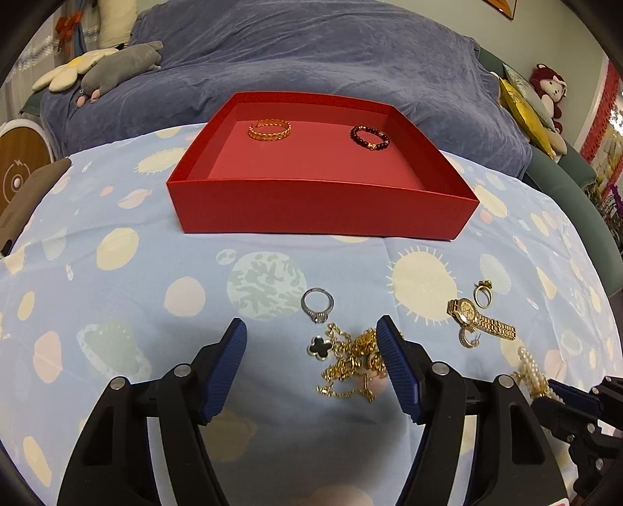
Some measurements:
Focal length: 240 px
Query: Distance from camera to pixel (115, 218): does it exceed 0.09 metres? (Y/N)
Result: Y.
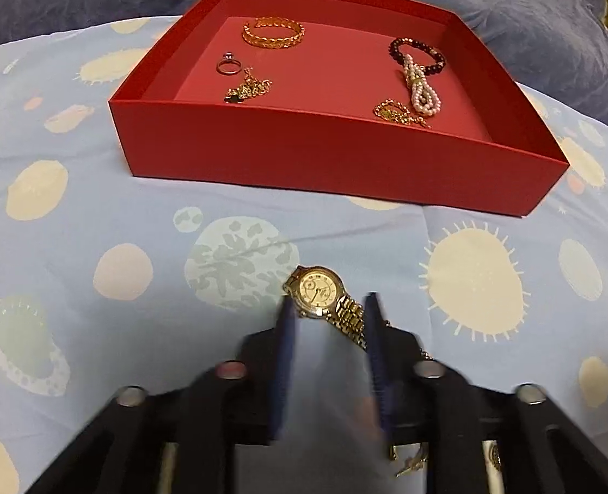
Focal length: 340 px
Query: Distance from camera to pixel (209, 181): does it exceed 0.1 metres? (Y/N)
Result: Y.
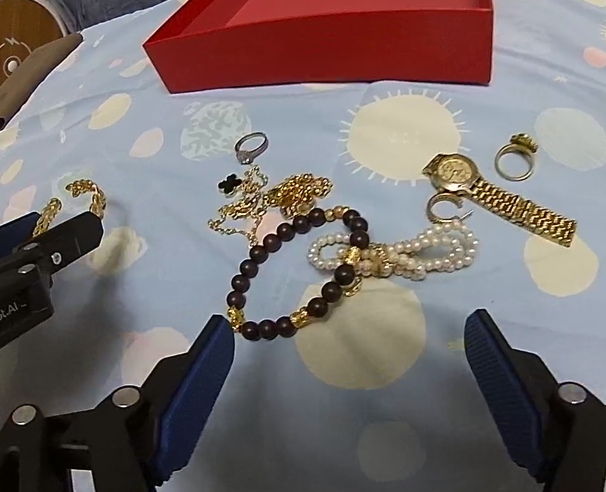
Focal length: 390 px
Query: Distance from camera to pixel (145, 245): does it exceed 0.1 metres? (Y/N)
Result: Y.
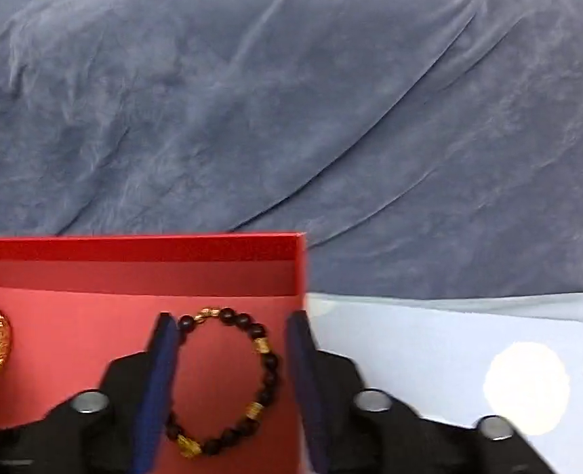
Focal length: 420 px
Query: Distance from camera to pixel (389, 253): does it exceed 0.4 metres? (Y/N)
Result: Y.
